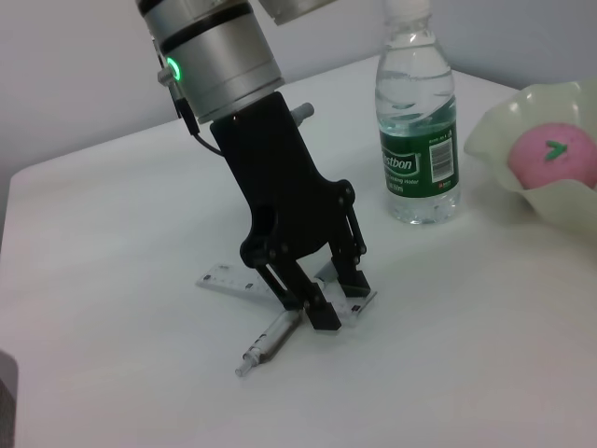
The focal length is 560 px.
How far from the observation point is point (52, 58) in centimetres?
74.5

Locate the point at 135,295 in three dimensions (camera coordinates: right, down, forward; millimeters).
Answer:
(-138, 57, 464)

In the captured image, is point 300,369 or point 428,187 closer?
point 300,369

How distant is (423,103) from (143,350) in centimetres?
26.7

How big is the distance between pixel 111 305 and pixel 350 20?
24.39 inches

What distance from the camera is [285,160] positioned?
1.062 ft

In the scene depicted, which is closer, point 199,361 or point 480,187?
point 199,361

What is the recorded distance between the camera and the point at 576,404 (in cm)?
29.7

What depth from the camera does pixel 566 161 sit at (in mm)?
418

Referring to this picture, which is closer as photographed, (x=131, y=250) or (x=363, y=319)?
(x=363, y=319)

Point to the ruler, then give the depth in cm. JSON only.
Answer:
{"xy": [244, 285], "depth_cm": 44.3}

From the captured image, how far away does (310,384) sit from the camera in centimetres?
34.4

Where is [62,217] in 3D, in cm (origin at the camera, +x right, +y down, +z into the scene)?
(-26.3, -0.9, 61.9)

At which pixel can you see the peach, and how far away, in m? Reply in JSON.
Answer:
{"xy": [555, 154], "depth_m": 0.422}

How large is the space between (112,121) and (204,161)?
222 millimetres

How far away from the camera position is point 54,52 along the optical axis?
0.743m

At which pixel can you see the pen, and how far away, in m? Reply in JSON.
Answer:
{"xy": [269, 341], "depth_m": 0.371}

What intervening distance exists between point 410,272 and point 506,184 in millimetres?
91

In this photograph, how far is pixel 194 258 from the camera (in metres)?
0.494

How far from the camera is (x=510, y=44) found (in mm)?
679

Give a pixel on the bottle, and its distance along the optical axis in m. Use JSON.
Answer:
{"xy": [419, 127], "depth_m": 0.417}
